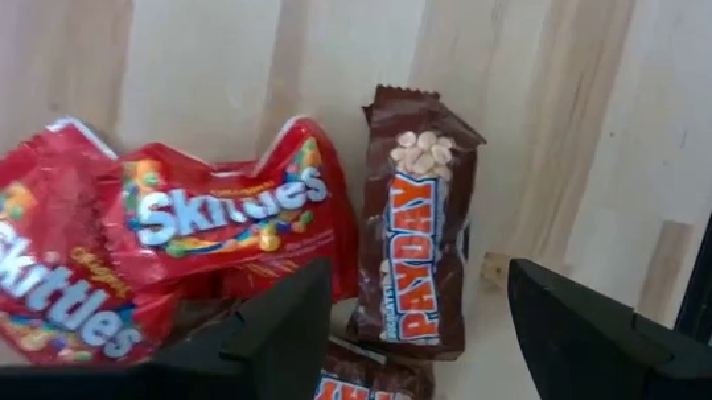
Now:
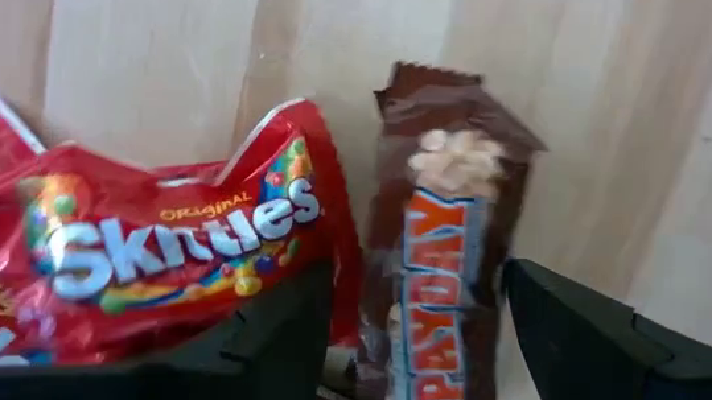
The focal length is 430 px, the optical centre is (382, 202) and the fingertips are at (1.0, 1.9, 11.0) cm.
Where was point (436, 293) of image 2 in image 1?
[414, 250]
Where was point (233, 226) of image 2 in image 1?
[260, 199]
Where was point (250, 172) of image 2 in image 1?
[276, 166]
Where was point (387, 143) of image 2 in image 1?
[374, 142]
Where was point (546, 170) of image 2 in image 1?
[488, 158]
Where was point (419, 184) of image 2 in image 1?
[397, 169]
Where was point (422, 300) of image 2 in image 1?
[404, 256]
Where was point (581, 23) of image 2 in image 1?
[511, 51]
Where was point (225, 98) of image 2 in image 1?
[251, 117]
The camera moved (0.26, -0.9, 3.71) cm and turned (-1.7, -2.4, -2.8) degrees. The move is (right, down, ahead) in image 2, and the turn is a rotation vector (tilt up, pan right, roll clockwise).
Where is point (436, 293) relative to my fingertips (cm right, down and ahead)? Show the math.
Match in image 1: (414, 250)
Lens distortion: small
With the camera's turn undone = (414, 250) rotated by (1.7, 2.4, 2.8) degrees = (430, 239)
Shift in y = 239 - 293 = -54 px
Pixels from centre = 239 - 202 = 37 px
Depth = (focal length × move down - pixels from centre × move ahead) / shift = (430 × (-0.9) - 37 × 3.71) / (-54) = (-387 - 137.27) / (-54) = -524.27 / (-54) = 9.7 cm
Right of the camera = (x - centre x) × depth / focal length = (436 - 382) × 9.7 / 430 = 1.2 cm
Down from the camera = (y - centre y) × depth / focal length = (293 - 202) × 9.7 / 430 = 2.1 cm
Offset = (right, down, depth) - fingertips = (1.2, 2.1, 9.7) - (1.0, 1.9, 11.0) = (0.2, 0.2, -1.3) cm
Would the fingertips close on that exact spot? yes
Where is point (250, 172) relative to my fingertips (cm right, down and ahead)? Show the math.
Match in image 1: (276, 166)
Lens distortion: small
With the camera's turn undone = (276, 166) rotated by (1.7, 2.4, 2.8) degrees = (297, 149)
Shift in x = 297 - 250 = 47 px
Pixels from centre = 297 - 382 = -85 px
Depth = (focal length × move right - pixels from centre × move ahead) / shift = (430 × 0.26 - (-85) × 3.71) / 47 = (111.8 - (-315.35)) / 47 = 427.15 / 47 = 9.1 cm
Right of the camera = (x - centre x) × depth / focal length = (250 - 382) × 9.1 / 430 = -2.8 cm
Down from the camera = (y - centre y) × depth / focal length = (172 - 202) × 9.1 / 430 = -0.6 cm
Offset = (right, down, depth) - fingertips = (-2.8, -0.6, 9.1) - (1.0, 1.9, 11.0) = (-3.8, -2.5, -1.9) cm
Would the fingertips close on that exact spot? no
